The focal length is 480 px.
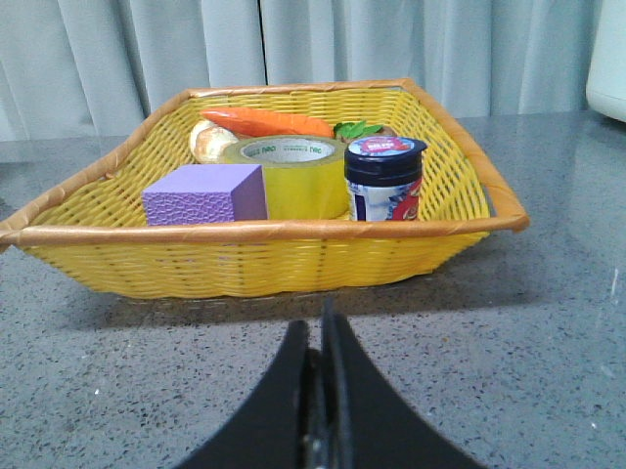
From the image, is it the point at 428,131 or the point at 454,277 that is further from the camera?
the point at 428,131

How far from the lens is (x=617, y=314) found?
0.885ft

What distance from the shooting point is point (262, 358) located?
255 millimetres

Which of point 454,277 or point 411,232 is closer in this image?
point 411,232

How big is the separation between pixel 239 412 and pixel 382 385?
25mm

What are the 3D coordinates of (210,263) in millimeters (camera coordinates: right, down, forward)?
(-55, 22, 265)

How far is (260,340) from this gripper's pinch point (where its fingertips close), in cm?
15.8

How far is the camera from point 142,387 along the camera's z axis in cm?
24.0

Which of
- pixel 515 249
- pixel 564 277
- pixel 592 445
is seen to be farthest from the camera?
pixel 515 249

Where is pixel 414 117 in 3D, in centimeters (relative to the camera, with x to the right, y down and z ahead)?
(10.8, -10.9, 50.1)

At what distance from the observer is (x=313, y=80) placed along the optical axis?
2.427 ft

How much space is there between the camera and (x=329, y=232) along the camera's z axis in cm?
24.8

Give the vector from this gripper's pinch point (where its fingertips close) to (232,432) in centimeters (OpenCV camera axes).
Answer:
(-1.4, -0.2, -4.7)

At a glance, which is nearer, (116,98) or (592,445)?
(592,445)

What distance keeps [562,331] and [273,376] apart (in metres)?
0.225

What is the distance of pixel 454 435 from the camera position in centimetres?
20.2

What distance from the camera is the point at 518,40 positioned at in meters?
0.691

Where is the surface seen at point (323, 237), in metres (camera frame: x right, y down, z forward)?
(0.007, 0.008, 0.250)

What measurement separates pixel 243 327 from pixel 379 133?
299mm

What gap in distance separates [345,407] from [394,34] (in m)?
0.697

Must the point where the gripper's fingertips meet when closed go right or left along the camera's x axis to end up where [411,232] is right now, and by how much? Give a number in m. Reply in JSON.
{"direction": "right", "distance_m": 0.049}

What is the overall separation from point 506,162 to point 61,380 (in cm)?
46.1

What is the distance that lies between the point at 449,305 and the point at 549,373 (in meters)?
0.067

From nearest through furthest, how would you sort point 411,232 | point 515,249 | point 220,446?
point 220,446, point 411,232, point 515,249

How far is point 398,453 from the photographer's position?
0.206 feet

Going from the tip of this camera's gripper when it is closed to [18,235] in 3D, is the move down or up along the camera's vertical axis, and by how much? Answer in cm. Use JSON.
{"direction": "up", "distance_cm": 2.5}

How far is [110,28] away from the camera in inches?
27.81
